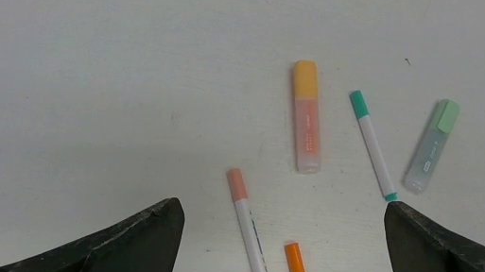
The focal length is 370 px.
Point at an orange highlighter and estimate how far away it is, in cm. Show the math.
Pixel: (305, 71)
Edge pixels: (304, 60), (308, 172)
Span in pixels = sqrt((308 - 304)^2 + (172 - 60)^2) = 112 px
Physical span ≈ 11.7 cm
Distance = focal length * physical span / span in pixels = 370 * 11.7 / 112 = 38.7 cm
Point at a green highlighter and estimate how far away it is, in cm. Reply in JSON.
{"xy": [446, 113], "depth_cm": 40.7}
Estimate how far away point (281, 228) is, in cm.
34.9
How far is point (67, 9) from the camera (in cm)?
36.2
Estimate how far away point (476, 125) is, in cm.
43.2
